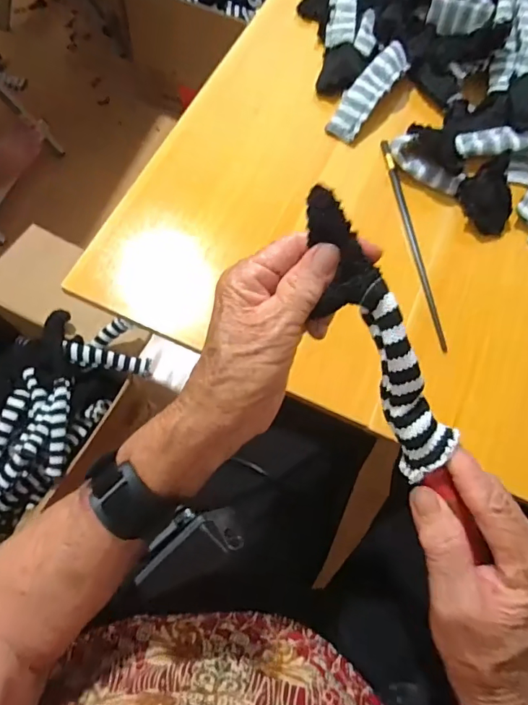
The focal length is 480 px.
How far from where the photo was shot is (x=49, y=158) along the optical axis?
110.1 centimetres

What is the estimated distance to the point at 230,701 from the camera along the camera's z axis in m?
0.296

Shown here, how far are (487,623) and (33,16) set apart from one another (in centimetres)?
173.3

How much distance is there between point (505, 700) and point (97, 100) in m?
1.400

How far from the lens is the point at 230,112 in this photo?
516mm

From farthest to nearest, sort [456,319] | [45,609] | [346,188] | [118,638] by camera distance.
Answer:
[346,188], [456,319], [118,638], [45,609]

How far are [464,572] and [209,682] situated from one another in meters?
0.177

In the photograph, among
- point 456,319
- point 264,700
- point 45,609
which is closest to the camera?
point 45,609

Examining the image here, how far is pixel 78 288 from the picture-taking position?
428 mm

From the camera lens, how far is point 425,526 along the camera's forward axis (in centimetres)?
26.9

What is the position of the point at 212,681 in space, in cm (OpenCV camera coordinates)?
(-3.3, 21.0, 31.1)

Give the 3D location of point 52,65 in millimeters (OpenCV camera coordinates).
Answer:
(-576, -782, 1267)

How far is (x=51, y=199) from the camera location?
105.3cm

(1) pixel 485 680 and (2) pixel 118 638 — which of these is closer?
(1) pixel 485 680

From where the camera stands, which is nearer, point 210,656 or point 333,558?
point 210,656

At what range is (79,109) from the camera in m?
1.204

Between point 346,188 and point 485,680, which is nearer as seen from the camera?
point 485,680

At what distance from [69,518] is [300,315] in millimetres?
179

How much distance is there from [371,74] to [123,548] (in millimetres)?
508

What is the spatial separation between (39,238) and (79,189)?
1.248 ft

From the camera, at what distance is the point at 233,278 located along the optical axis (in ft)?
0.868

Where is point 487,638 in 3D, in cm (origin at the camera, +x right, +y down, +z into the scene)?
(11.4, 14.5, 25.1)

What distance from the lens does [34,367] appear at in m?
0.637
